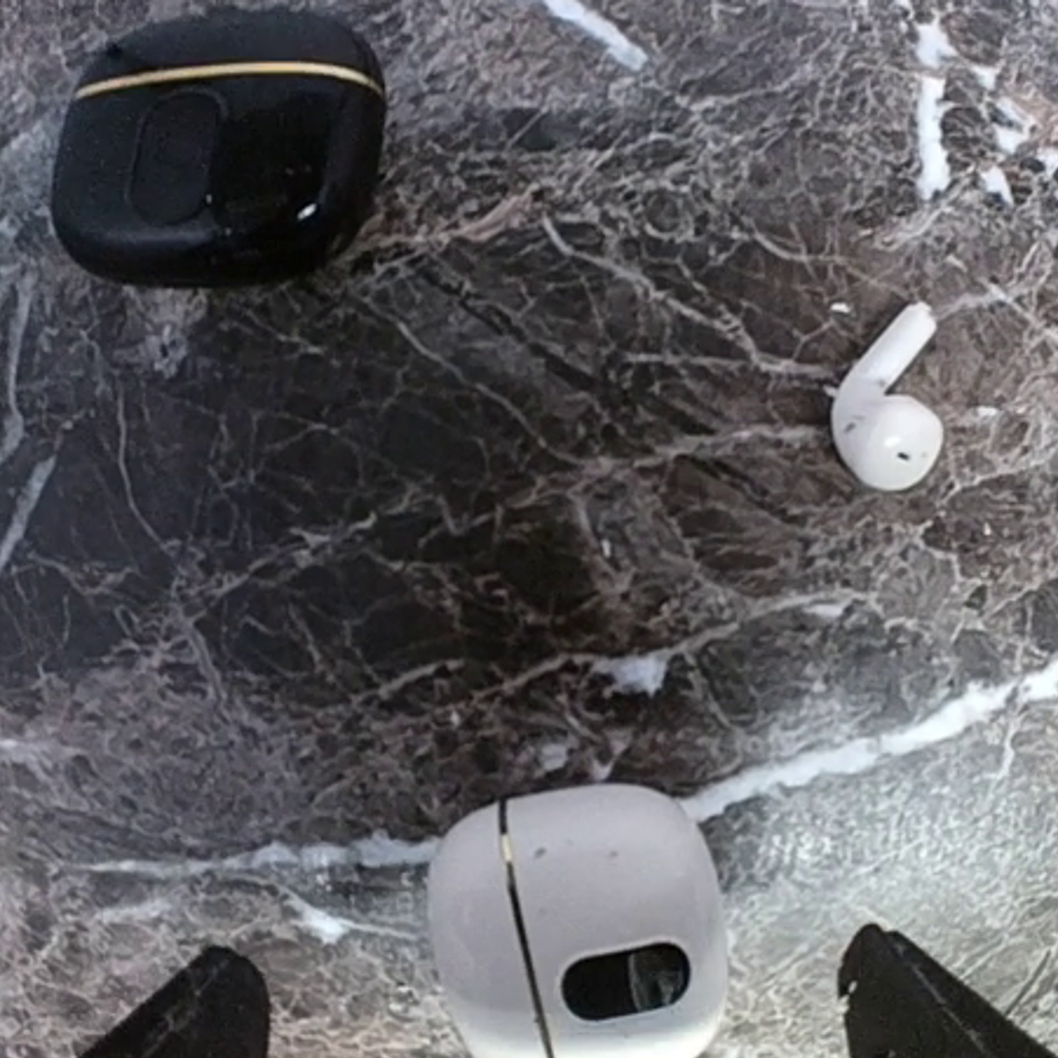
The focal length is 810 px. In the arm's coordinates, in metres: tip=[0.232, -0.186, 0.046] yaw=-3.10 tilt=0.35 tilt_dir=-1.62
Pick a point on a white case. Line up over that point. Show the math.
White case: at (578, 939)
Where the gripper would land: (554, 945)
Gap right in the picture ≈ 0.004 m
Gap up in the picture ≈ 0.001 m
Picture right, in the arm's axes = (cos(yaw), sin(yaw)) = (cos(-3.10), sin(-3.10)) = (-0.999, -0.042)
Picture up, in the arm's axes = (-sin(yaw), cos(yaw)) = (0.042, -0.999)
Move = gap right × picture right + gap up × picture up = 0.004 × (-0.999, -0.042) + 0.001 × (0.042, -0.999) = (-0.004, -0.001) m
Goal = tip + move = (0.232, -0.186) + (-0.004, -0.001) = (0.228, -0.187) m
Length of the move = √((-0.004)² + (-0.001)²) = 0.004 m
Lined up before moving (within 0.02 m)? 0.004 < 0.02, so yes
